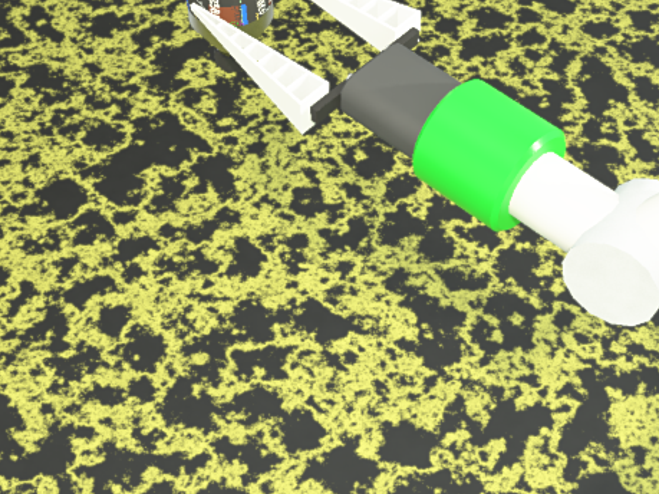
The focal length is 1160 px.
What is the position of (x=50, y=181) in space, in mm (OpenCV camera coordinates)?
(-608, -143, 2554)

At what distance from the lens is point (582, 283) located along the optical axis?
24.81 inches

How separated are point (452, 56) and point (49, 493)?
1477 mm

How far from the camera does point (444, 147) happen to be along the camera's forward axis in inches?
25.78

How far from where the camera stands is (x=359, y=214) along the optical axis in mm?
2483

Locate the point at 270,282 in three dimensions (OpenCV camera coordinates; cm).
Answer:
(-11.8, 7.1, 234.6)

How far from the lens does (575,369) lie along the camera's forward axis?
86.17 inches

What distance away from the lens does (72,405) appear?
2.133m

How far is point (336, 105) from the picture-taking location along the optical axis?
706mm

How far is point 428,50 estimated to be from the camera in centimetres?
289.7

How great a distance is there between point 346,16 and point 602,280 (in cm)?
25.2

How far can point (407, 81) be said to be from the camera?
693mm

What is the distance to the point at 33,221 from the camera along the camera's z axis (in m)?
2.467

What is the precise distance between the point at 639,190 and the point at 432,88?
0.138 meters

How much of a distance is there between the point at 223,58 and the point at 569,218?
0.294 metres

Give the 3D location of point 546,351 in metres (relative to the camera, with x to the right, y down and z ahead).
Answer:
(0.416, 0.200, 2.220)
